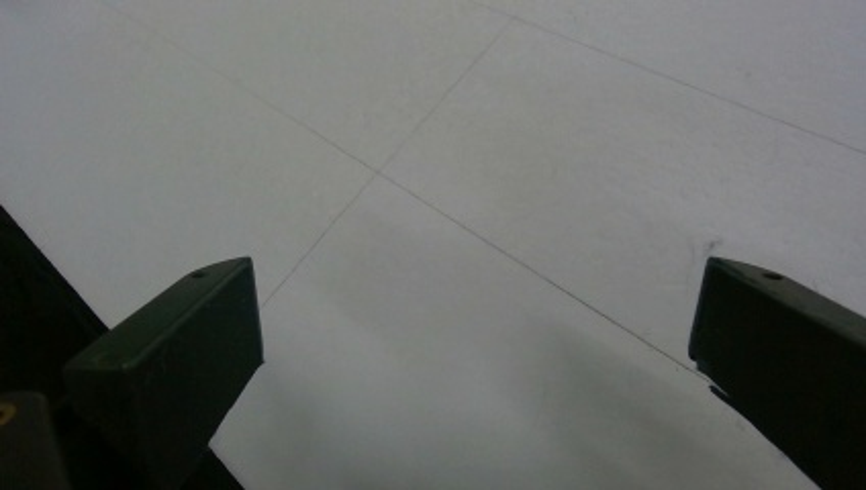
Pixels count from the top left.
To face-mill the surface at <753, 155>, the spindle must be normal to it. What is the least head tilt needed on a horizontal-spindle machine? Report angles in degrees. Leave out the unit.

90

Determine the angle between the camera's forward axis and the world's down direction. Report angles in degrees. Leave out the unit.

25

